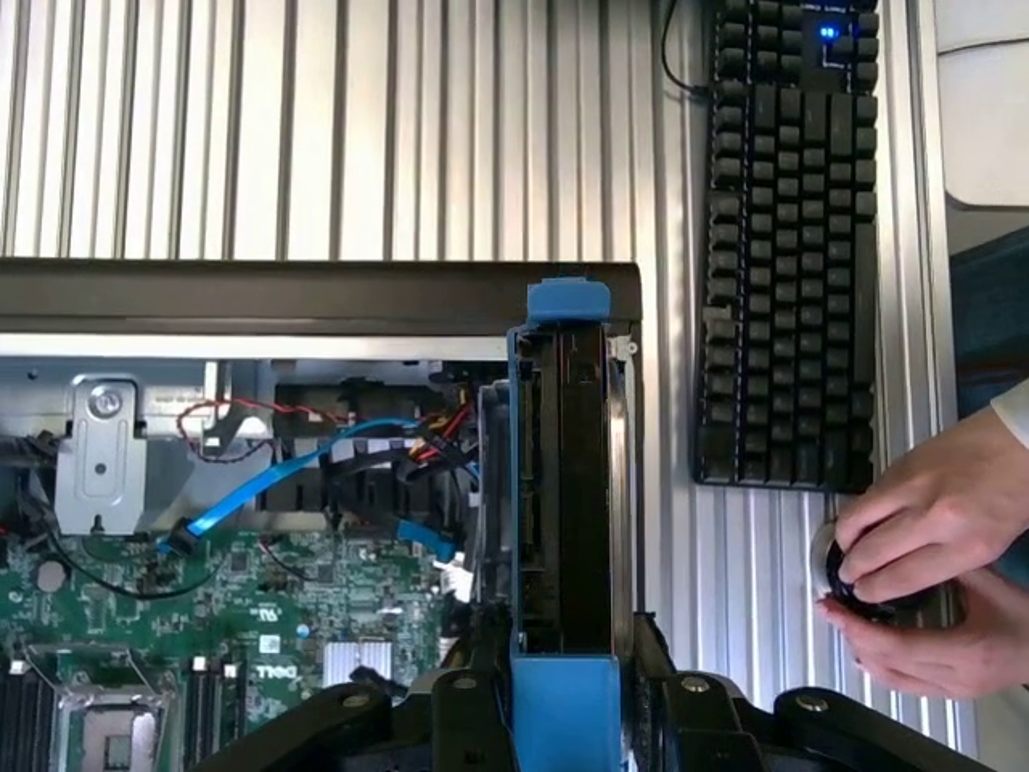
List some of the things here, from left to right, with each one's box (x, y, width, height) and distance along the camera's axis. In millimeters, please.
- green motherboard: [0, 532, 441, 240]; 423 mm
- silver metal bracket: [55, 380, 91, 156]; 348 mm
- silver metal bracket: [608, 336, 30, 26]; 292 mm
- black keyboard: [696, 0, 183, 492]; 430 mm

